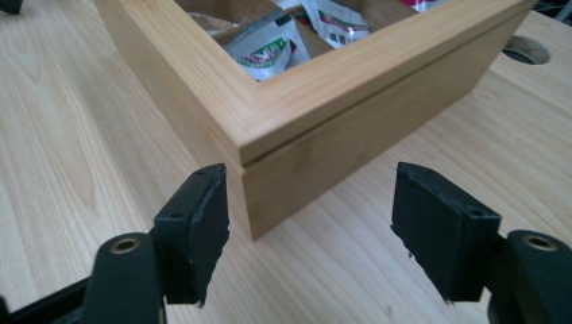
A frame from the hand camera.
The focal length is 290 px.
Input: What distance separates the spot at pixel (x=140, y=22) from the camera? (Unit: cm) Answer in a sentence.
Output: From the lens, the spot at pixel (x=140, y=22) is about 13.8 cm away.
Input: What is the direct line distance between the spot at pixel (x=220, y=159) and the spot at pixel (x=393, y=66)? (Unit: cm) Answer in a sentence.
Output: A string stretched from the spot at pixel (x=220, y=159) to the spot at pixel (x=393, y=66) would measure 8.7 cm.
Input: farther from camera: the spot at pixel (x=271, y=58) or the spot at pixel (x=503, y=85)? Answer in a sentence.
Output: Given the spot at pixel (x=271, y=58) and the spot at pixel (x=503, y=85), the farther one from the lens is the spot at pixel (x=503, y=85).
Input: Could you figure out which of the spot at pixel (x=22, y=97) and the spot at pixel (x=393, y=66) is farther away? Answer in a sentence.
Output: Of the spot at pixel (x=22, y=97) and the spot at pixel (x=393, y=66), the one farther from the camera is the spot at pixel (x=22, y=97).
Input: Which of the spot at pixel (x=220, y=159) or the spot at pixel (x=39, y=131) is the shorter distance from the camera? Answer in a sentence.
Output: Comparing the spot at pixel (x=220, y=159) and the spot at pixel (x=39, y=131), the smaller distance from the camera belongs to the spot at pixel (x=220, y=159).
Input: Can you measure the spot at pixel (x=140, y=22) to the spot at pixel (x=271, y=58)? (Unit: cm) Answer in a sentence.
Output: The Euclidean distance from the spot at pixel (x=140, y=22) to the spot at pixel (x=271, y=58) measures 6.6 cm.
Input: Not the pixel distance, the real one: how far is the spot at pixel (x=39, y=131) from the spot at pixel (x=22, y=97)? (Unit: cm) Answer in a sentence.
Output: Measured in 3D, the distance from the spot at pixel (x=39, y=131) to the spot at pixel (x=22, y=97) is 4.5 cm.
